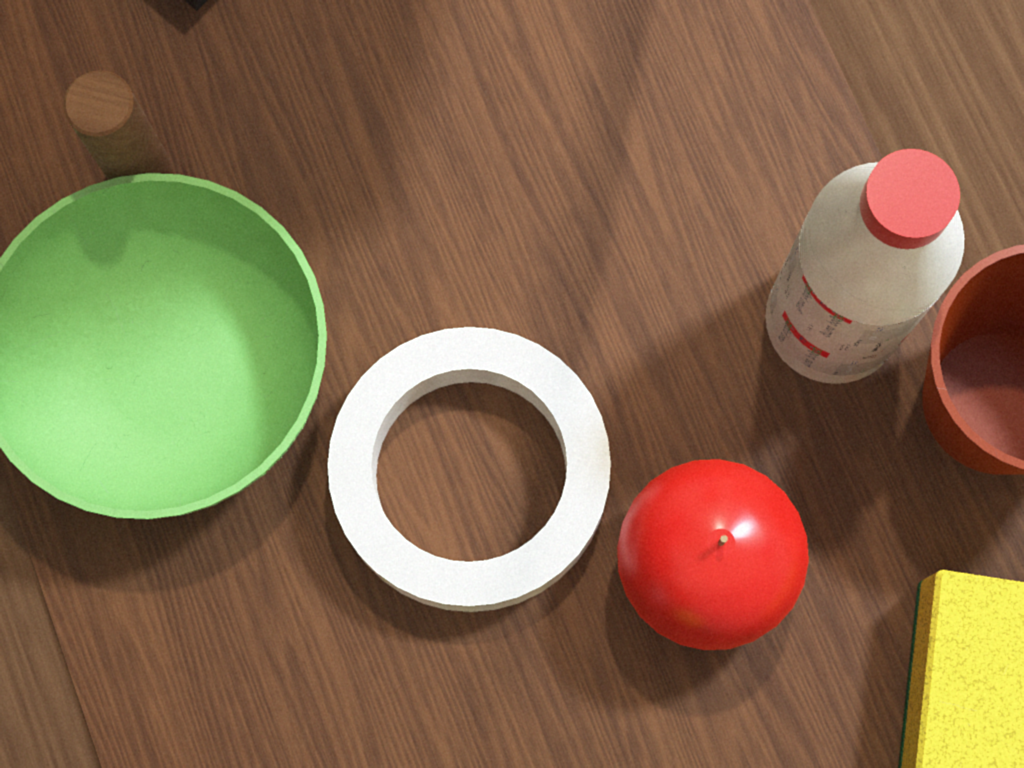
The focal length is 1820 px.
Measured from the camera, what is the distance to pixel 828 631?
0.713 meters

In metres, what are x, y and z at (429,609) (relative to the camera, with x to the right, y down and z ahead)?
(-0.032, 0.089, 0.716)

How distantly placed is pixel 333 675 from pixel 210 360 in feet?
0.446

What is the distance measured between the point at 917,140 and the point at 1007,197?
44 mm

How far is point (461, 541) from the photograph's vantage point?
0.722m

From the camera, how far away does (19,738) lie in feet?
2.326

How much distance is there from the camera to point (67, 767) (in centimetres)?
70.6

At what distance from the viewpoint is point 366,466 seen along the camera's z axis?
0.704 meters

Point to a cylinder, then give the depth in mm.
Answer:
[114,126], 676 mm

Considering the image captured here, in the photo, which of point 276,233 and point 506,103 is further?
point 506,103

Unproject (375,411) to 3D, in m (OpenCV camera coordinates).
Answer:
(-0.053, 0.011, 0.709)

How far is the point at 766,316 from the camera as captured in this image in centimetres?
73.8

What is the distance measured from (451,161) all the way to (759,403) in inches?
6.37

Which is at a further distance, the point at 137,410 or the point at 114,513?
the point at 137,410

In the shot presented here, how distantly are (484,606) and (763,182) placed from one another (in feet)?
0.692

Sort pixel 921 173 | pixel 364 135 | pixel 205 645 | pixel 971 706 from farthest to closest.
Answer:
pixel 364 135
pixel 205 645
pixel 971 706
pixel 921 173

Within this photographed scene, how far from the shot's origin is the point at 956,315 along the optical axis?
0.691m

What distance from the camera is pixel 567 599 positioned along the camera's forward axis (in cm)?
71.6

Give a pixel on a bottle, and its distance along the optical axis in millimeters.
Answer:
(866, 266), 612 millimeters
